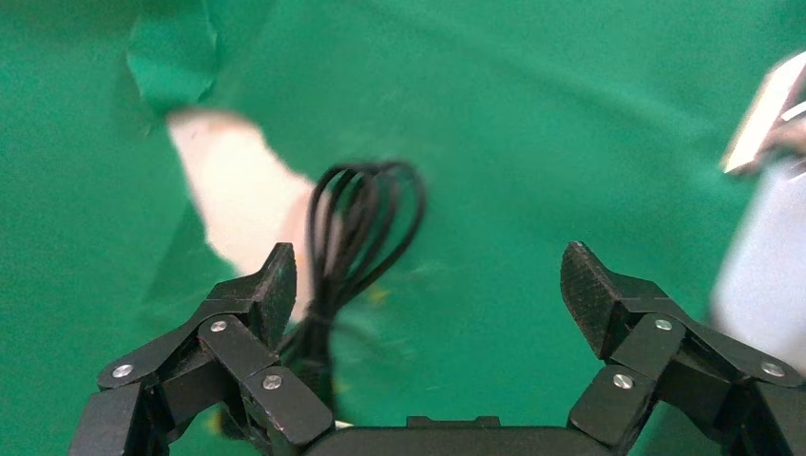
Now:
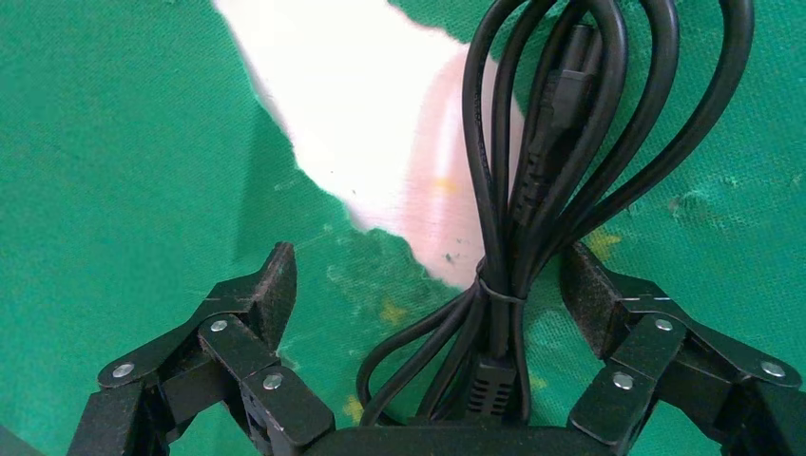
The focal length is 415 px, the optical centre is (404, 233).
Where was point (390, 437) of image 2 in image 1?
on the gripper
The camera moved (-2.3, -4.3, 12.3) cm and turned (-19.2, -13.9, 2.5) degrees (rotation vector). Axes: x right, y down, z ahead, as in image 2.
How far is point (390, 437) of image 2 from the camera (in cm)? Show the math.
Match in image 1: it moves with the camera, so can't triangulate
Depth by eye ≈ 7.1 cm
